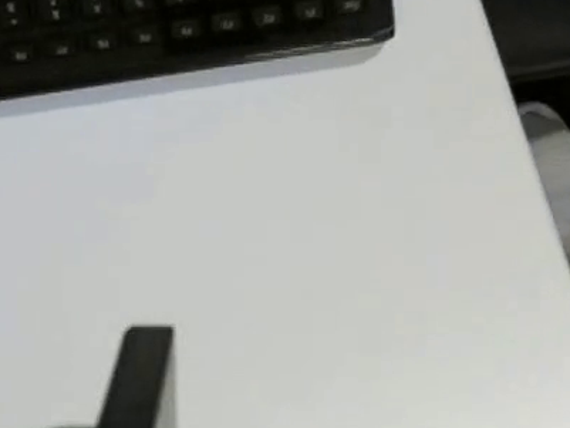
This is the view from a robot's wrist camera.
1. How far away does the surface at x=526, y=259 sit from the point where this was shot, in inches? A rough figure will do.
Roughly 21 inches.
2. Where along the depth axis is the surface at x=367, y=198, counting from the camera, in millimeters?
I'd estimate 527 millimeters.
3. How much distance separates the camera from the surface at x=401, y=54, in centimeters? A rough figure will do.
It's 51 centimeters away.
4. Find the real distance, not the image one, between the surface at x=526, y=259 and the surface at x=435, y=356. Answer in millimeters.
Close to 69 millimeters.
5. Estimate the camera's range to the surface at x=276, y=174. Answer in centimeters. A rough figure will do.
It's 52 centimeters away.
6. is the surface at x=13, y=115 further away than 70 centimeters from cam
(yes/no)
no
